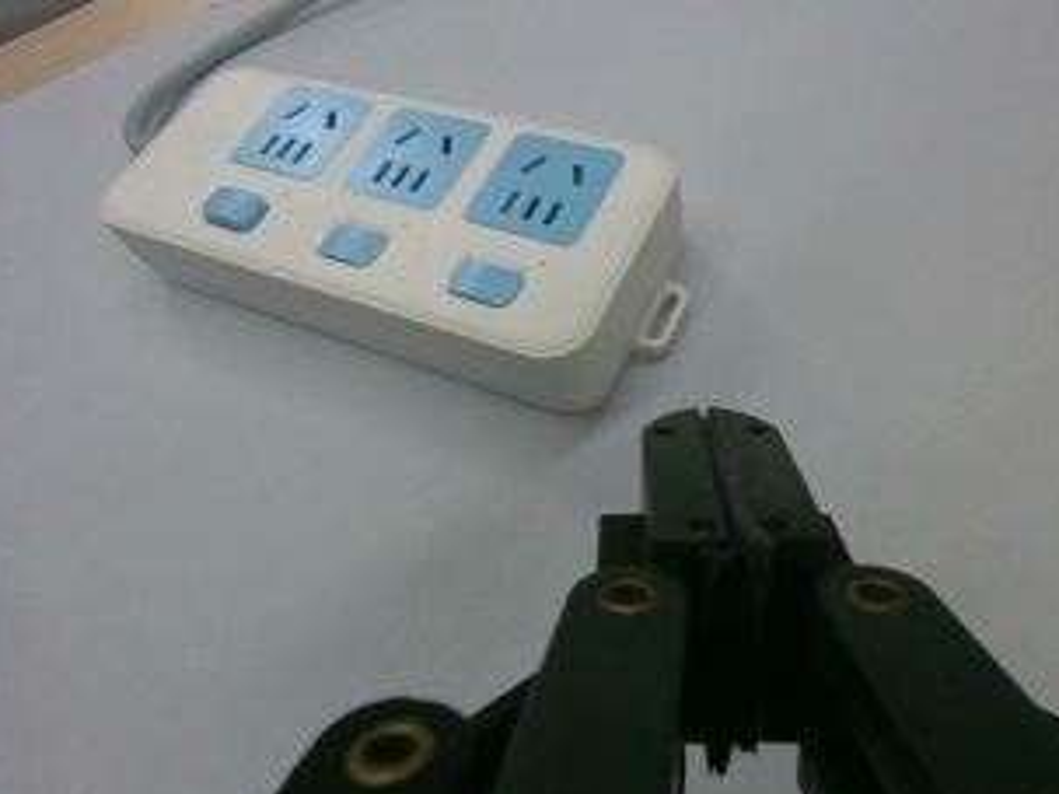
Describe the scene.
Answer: A white power strip with three blue socket panels and three blue switches lies on a pale, plain surface, with its cable running off toward the top of the view. A dark gripper with closed fingers reaches in from the bottom. No plugs are inserted in the sockets.
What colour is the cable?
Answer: Grey.
The strip @ (410, 211) — how wide is it in reality? Give it in meters.
Answer: 0.074
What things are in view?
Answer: A power strip with its cable, a pale surface it rests on, and a dark gripper.
